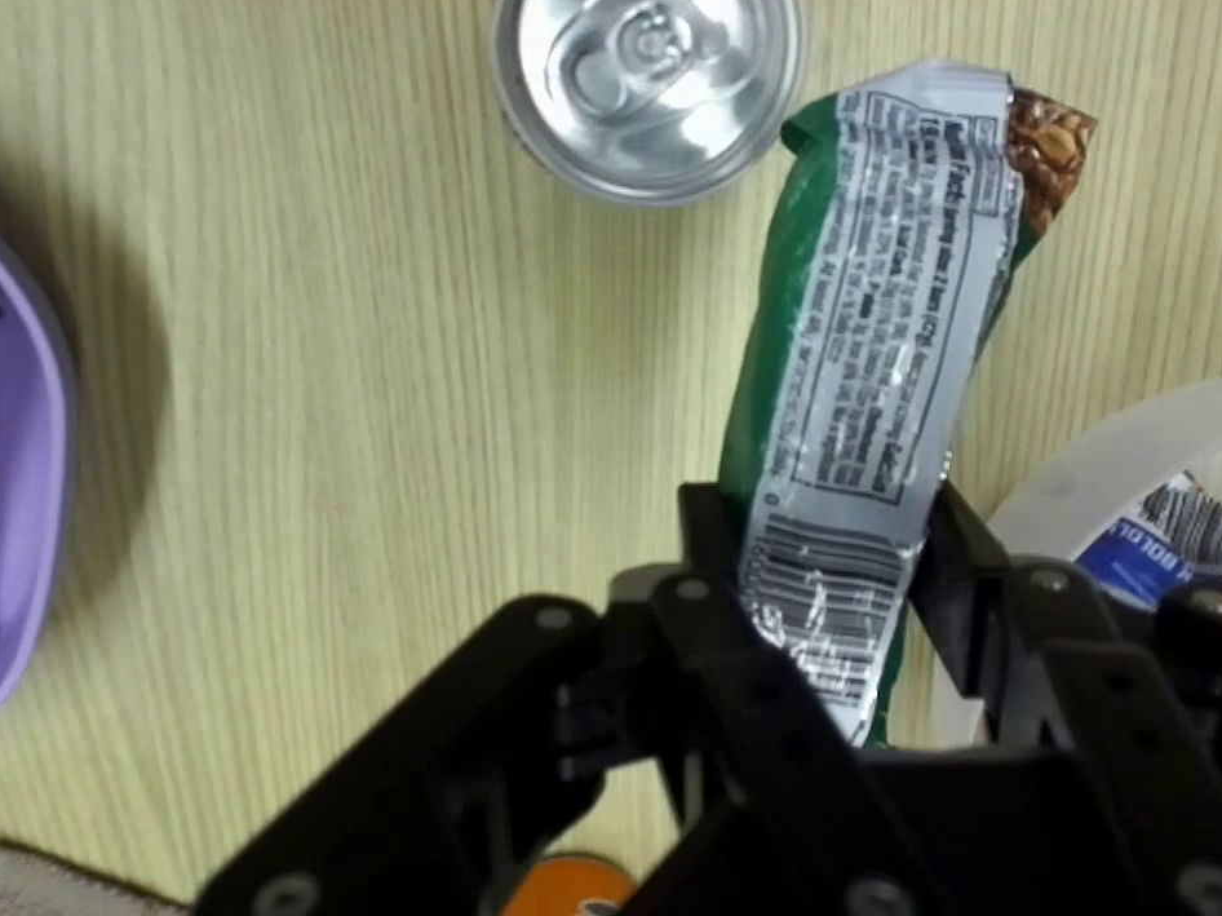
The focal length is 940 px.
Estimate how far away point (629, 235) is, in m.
0.274
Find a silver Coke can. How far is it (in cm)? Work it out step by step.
Location: (650, 82)
Endpoints: (500, 96), (792, 96)
Size in the image = 792 − 500 = 292 px
True size ≈ 5.1 cm
Distance from the camera = focal length × true size / size in the image = 940 × 5.1 / 292 = 16.4 cm
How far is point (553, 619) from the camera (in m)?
0.120
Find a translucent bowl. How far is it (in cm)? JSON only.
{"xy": [1081, 456], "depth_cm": 25.4}
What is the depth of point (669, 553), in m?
0.311
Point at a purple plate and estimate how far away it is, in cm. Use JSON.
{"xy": [51, 503], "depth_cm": 25.7}
